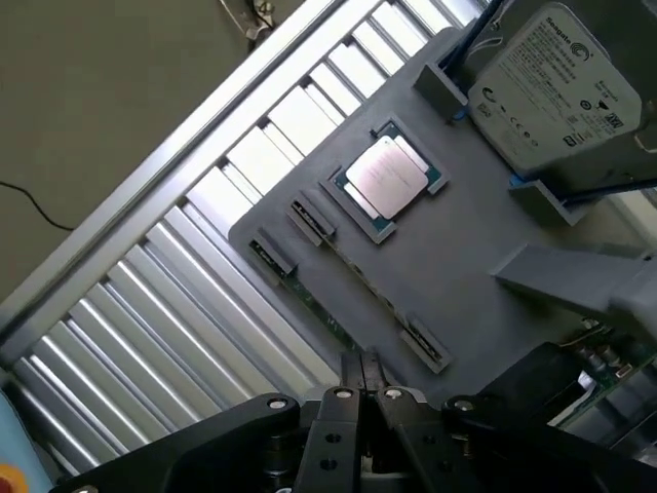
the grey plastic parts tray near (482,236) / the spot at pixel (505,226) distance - 16 mm
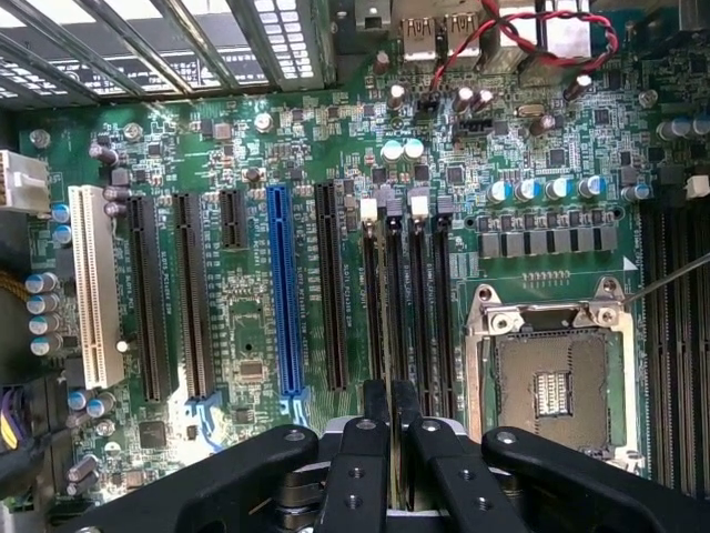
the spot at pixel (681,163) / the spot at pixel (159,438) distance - 269 mm
